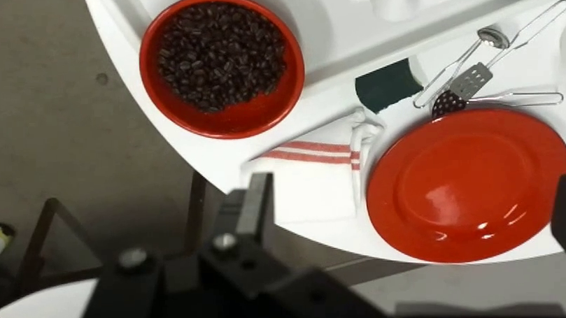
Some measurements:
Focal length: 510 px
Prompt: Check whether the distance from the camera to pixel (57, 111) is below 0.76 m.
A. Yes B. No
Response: B

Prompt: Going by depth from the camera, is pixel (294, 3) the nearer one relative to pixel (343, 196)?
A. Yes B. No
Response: A

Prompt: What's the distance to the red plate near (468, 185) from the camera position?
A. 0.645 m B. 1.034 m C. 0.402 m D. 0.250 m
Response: A

